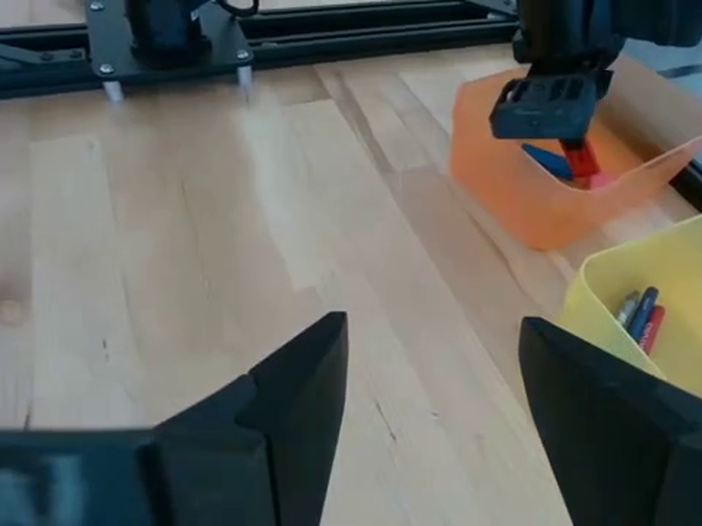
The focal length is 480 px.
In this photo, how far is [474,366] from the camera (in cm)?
27.4

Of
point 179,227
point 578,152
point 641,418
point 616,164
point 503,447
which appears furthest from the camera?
point 616,164

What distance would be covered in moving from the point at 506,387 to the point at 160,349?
7.66 inches

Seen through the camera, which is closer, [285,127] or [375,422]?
[375,422]

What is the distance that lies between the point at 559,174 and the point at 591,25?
13.1 centimetres

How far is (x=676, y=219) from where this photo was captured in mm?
368

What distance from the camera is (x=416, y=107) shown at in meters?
0.430

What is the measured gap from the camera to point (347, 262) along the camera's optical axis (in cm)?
31.5

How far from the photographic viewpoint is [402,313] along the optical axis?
293 mm

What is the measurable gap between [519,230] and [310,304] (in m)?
0.157

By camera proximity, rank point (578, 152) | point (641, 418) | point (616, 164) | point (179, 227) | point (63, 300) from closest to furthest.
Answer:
1. point (641, 418)
2. point (63, 300)
3. point (179, 227)
4. point (578, 152)
5. point (616, 164)

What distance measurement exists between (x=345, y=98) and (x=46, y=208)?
0.249m

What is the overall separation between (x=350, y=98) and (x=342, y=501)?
1.090ft

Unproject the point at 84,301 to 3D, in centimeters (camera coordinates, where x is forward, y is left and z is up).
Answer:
(28.0, 15.1, -2.2)

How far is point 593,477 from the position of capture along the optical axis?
0.072 m

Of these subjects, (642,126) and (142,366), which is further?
(642,126)

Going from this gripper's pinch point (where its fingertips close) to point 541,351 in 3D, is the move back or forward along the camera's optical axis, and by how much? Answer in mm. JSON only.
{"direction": "back", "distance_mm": 20}

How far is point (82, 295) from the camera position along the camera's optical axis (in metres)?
0.283

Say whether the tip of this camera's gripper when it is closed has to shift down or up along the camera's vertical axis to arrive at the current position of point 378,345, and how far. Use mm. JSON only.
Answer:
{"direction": "down", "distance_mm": 30}

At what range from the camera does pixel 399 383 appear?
0.264m

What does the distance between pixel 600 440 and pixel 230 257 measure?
10.48 inches

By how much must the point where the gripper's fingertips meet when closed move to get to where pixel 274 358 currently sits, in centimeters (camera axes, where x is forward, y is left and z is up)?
(-2.3, 3.2, 0.1)

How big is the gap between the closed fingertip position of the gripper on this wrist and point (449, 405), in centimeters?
16.6

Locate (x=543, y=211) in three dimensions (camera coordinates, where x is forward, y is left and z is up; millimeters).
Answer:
(301, -125, 34)

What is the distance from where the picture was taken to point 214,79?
425 millimetres

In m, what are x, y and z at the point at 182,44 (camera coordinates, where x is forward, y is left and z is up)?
(0.403, 0.140, 0.182)

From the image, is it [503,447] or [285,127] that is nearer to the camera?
[503,447]
